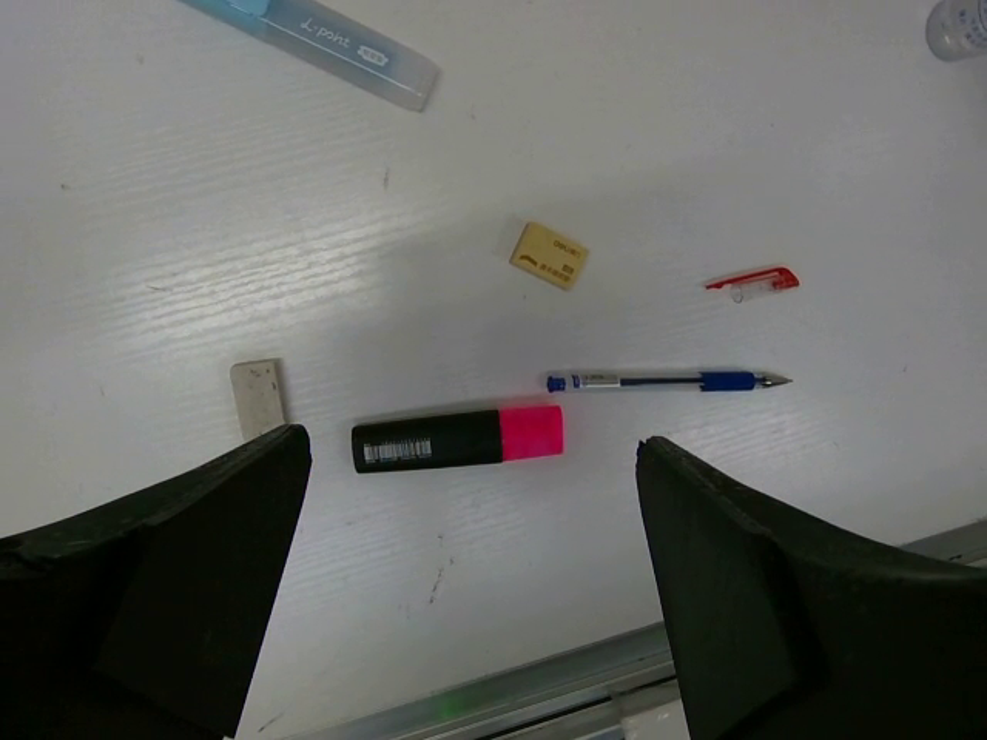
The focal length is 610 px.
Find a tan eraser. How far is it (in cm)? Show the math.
Pixel: (549, 255)
Opposite edges: (517, 239), (581, 271)
Size in the image = √((581 − 517)² + (271 − 239)²) = 72 px
Physical size ≈ 3.5 cm
Depth = focal length × physical size / size in the image = 610 × 3.5 / 72 = 29.7 cm
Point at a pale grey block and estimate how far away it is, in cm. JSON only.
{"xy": [259, 395], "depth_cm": 28.4}
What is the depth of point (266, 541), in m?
0.125
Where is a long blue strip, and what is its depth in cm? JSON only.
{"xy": [310, 39], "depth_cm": 25.9}
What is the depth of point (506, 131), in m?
0.290
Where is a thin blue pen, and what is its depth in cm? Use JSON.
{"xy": [663, 380], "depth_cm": 32.1}
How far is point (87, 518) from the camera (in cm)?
8.8
